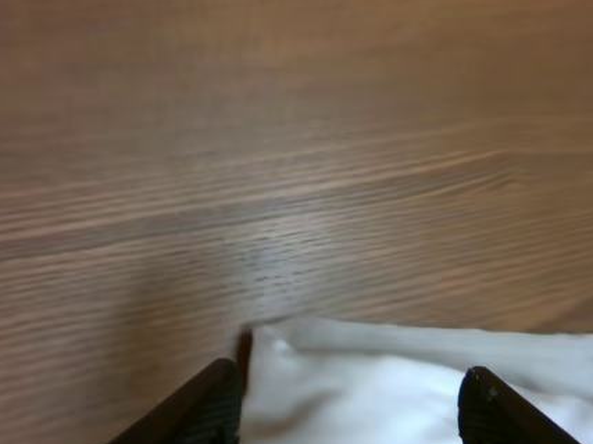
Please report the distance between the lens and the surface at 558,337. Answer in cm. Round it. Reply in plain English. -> 26 centimeters from the camera.
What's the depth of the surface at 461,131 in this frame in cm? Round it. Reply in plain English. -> 27 centimeters.
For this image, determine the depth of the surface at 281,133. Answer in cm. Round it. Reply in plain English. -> 25 centimeters, roughly.
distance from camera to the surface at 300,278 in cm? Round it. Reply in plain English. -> 24 centimeters, roughly.
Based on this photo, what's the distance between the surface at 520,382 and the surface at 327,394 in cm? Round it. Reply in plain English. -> Around 12 centimeters, point to point.
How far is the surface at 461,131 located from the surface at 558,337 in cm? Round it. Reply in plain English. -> Around 14 centimeters.
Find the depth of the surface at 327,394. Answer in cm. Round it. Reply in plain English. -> I'd estimate 24 centimeters.
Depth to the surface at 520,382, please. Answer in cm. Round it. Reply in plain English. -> The camera is 25 centimeters from the surface at 520,382.
